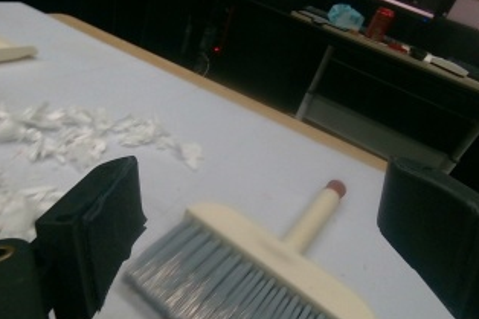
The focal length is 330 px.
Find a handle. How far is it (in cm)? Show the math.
Location: (315, 217)
Opposite edges: (307, 208), (326, 223)
Apparent size = sqrt((326 - 307)^2 + (223 - 208)^2) = 24 px
Physical size ≈ 2.4 cm
Distance from the camera = focal length * physical size / apparent size = 330 * 2.4 / 24 = 33.0 cm
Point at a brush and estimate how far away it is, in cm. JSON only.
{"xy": [226, 280], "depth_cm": 24.1}
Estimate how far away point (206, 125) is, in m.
0.43
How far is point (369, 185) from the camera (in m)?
0.43
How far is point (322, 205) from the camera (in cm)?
34.8
